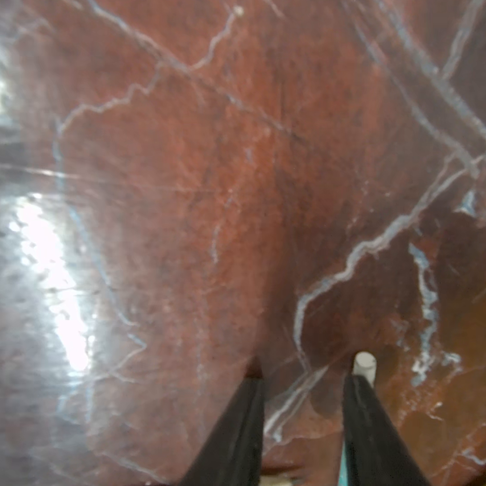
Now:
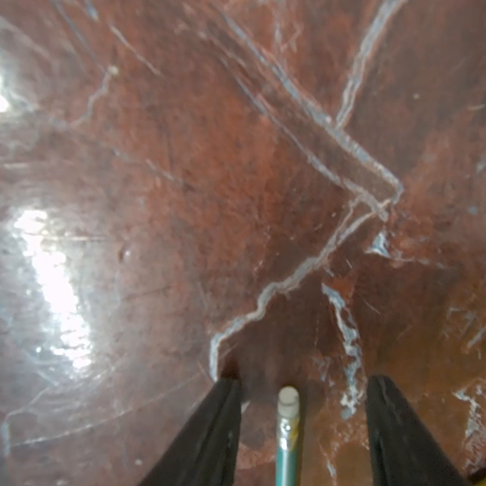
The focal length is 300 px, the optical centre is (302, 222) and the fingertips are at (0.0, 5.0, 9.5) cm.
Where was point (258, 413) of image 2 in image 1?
[333, 379]
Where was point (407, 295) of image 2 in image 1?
out of view
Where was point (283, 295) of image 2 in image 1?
[372, 254]
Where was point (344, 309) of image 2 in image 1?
[427, 271]
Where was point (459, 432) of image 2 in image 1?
out of view
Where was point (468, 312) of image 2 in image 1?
out of view
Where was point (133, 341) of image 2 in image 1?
[224, 302]
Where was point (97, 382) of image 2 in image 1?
[184, 346]
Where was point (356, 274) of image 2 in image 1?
[442, 234]
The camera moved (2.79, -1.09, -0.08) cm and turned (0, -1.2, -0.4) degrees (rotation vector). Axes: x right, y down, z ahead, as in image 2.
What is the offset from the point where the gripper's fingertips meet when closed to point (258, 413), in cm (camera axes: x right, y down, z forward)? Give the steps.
Match in image 1: (333, 379)
Lens distortion: small
Without the rotation = (333, 379) rotated by (0, 1.2, 0.4) degrees = (338, 380)
Shift in x = 338 − 258 = 80 px
Pixels from centre = 338 − 302 = 36 px
Depth = (focal length × move right − pixels from centre × move ahead) ÷ shift = (300 × 2.79 − 36 × (-0.08)) ÷ 80 = (837 − (-2.88)) ÷ 80 = 839.88 ÷ 80 = 10.5 cm
Right of the camera ≈ -1.6 cm
Down from the camera ≈ 6.3 cm
Offset = (right, down, depth) − fingertips = (-1.6, 6.3, 10.5) − (0.0, 5.0, 9.5) = (-1.6, 1.3, 1.0) cm
Would closing now pinch that exact spot? maybe
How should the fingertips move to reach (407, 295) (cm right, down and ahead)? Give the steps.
Match in image 1: out of view, so can't triangulate
Depth by eye ≈ 9.6 cm
Right of the camera = (x − centre x) × depth ÷ focal length = (407 − 302) × 9.6 ÷ 300 = 3.4 cm
Down from the camera = (y − centre y) × depth ÷ focal length = (295 − 222) × 9.6 ÷ 300 = 2.3 cm
Offset = (right, down, depth) − fingertips = (3.4, 2.3, 9.6) − (0.0, 5.0, 9.5) = (3.4, -2.7, 0.1) cm
Would closing now pinch that exact spot? no
